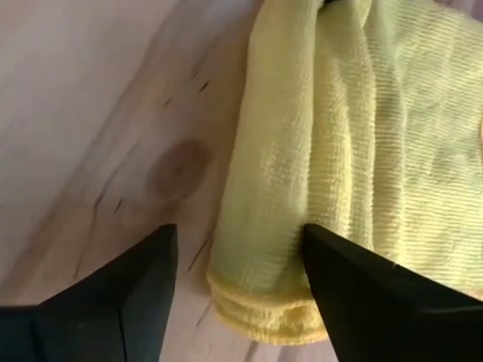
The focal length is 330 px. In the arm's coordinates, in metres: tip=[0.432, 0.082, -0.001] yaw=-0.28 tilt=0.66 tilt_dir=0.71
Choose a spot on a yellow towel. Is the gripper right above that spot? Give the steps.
Yellow towel: pixel (360, 157)
Spot straight below the gripper: (241, 237)
Offset right in the image: about 0.043 m
Offset up in the image: about 0.029 m
Image right, in the arm's axes = (cos(yaw), sin(yaw)) = (cos(-0.28), sin(-0.28)) = (0.961, -0.276)
Image up, in the arm's axes = (-sin(yaw), cos(yaw)) = (0.276, 0.961)
Move = offset right * image right + offset up * image up = 0.043 * (0.961, -0.276) + 0.029 * (0.276, 0.961) = (0.049, 0.016) m
Goal = tip + move = (0.432, 0.082) + (0.049, 0.016) = (0.481, 0.098) m
Length of the move = sqrt(0.049^2 + 0.016^2) = 0.052 m
Lined up (within 0.02 m)? 0.052 >= 0.02, so no
